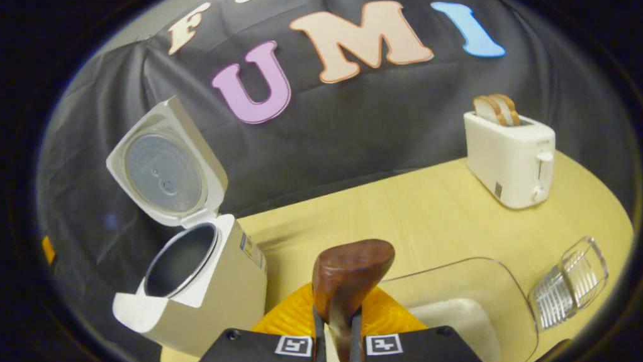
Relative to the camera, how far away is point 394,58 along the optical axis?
458 millimetres

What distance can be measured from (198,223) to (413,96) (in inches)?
25.57

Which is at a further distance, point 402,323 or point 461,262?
point 461,262

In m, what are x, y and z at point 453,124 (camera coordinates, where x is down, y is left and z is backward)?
(-0.209, -0.402, -0.510)

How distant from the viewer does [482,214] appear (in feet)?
0.93

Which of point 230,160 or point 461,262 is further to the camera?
point 230,160

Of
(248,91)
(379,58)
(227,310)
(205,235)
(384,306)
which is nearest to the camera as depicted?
(384,306)

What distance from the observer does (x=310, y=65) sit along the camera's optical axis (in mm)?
519

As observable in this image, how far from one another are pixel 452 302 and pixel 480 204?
23.5 centimetres

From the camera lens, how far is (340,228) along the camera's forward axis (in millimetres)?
427

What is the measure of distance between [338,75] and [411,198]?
1.438ft

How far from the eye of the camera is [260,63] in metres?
0.54

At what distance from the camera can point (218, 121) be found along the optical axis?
2.216 ft

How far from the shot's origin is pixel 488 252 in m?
0.21

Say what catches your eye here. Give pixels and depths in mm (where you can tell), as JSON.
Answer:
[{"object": "clear rice container", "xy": [470, 311]}, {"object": "white toaster", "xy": [511, 157]}, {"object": "ribbed clear chopstick holder", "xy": [567, 277]}, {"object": "brown wooden spoon", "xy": [349, 273], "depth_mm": 73}, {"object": "cooker", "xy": [199, 289], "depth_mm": 165}]

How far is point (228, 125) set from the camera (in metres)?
0.68

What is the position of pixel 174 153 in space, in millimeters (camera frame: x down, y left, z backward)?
(-56, 233, -255)

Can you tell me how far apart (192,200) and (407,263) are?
0.38m
